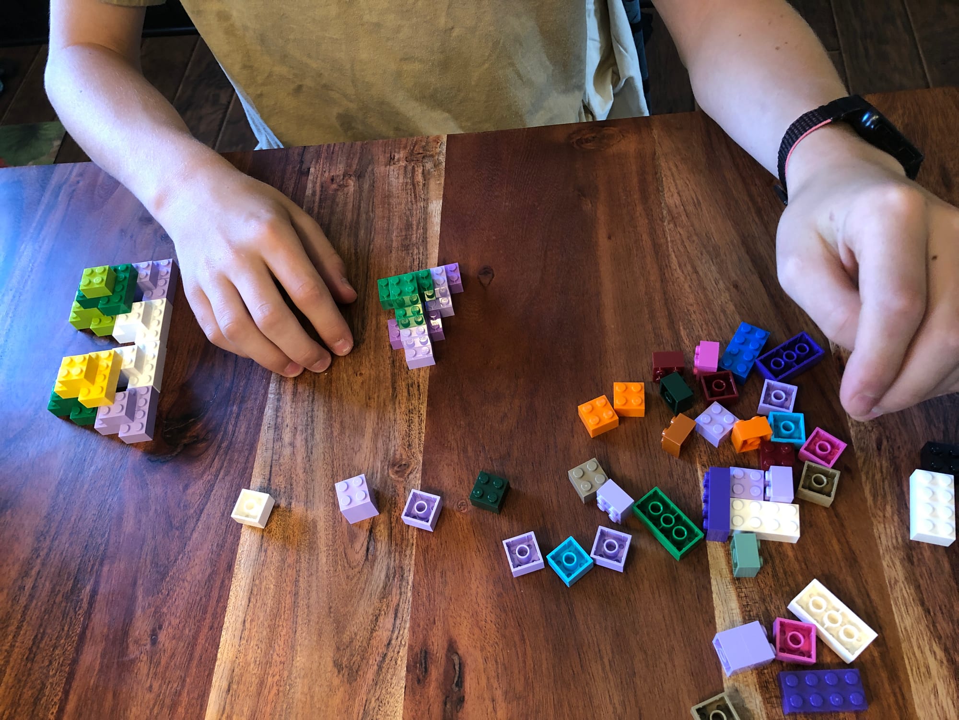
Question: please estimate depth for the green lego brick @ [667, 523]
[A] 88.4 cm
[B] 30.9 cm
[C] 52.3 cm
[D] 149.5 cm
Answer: B

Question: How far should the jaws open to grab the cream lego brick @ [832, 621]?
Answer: 1.4 cm

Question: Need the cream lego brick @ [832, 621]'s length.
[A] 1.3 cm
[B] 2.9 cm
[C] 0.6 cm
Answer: B

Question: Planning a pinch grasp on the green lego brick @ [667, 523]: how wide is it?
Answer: 1.3 cm

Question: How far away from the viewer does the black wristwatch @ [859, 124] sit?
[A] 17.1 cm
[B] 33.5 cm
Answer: B

